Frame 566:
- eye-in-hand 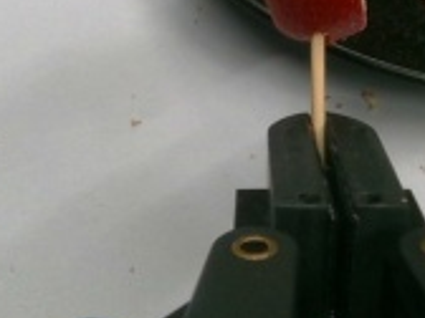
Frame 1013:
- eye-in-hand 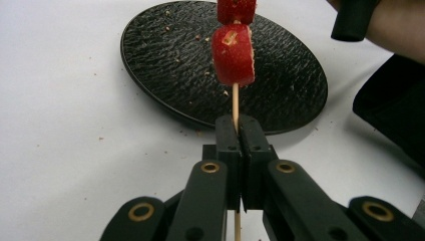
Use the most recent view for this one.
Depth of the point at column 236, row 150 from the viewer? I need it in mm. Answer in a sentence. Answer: The z-distance from the camera to the point at column 236, row 150 is 79 mm.
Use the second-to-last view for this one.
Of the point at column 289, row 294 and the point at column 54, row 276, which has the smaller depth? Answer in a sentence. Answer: Depth-wise, of the point at column 289, row 294 and the point at column 54, row 276, the nearer is the point at column 289, row 294.
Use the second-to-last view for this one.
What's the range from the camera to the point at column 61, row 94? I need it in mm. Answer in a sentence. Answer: The range from the camera to the point at column 61, row 94 is 161 mm.
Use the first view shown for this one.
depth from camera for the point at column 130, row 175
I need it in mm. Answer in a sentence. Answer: Measured from the camera, the point at column 130, row 175 is 149 mm away.
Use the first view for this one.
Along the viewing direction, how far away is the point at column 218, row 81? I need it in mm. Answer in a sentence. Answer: Looking through the camera, the point at column 218, row 81 is about 167 mm away.
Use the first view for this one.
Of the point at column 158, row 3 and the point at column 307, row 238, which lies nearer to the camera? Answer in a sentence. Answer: Of the point at column 307, row 238 and the point at column 158, row 3, the one nearer the lens is the point at column 307, row 238.
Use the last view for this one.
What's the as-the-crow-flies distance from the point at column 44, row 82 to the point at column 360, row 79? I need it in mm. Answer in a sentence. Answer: The real-world distance between the point at column 44, row 82 and the point at column 360, row 79 is approximately 354 mm.
